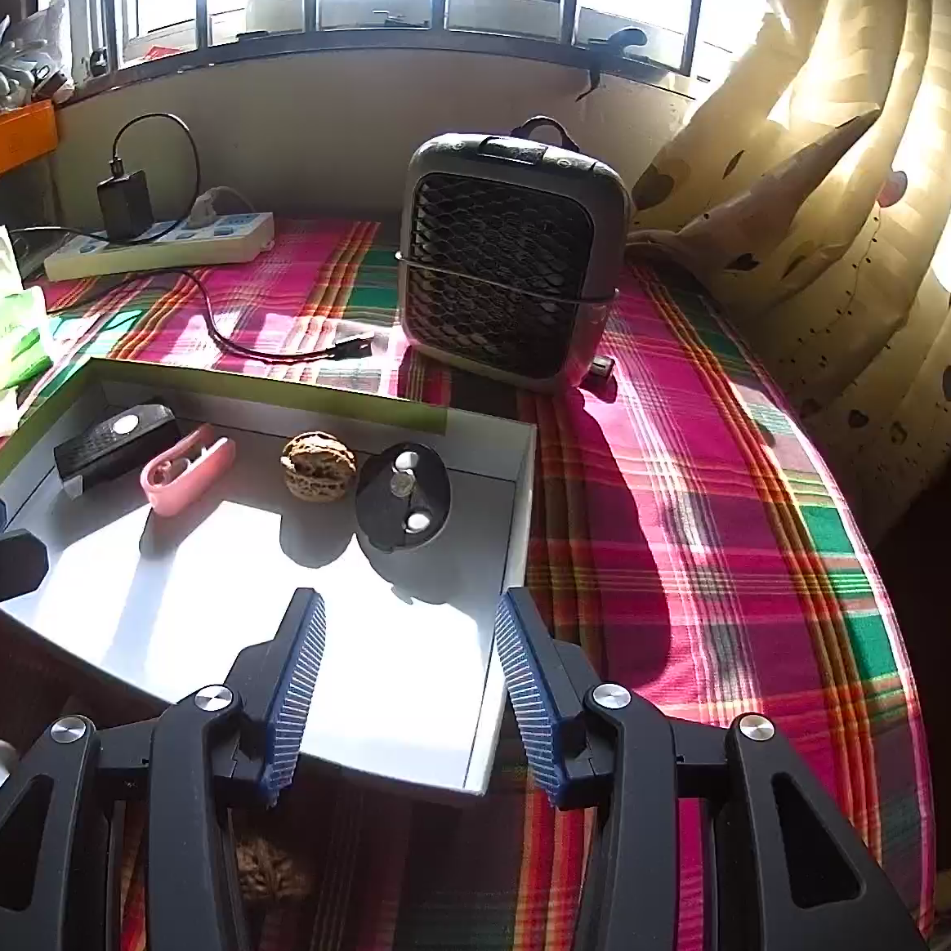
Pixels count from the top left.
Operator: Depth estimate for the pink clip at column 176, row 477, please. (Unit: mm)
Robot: Roughly 210 millimeters from the viewpoint.
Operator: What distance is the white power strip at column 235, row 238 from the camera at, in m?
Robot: 0.388 meters from the camera.
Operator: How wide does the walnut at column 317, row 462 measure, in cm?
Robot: Just about 3.0 centimeters.
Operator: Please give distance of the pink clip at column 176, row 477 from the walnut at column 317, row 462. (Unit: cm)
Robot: I'd say 6.9 centimeters.
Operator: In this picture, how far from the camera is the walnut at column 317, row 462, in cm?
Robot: 20.0 centimeters, roughly.
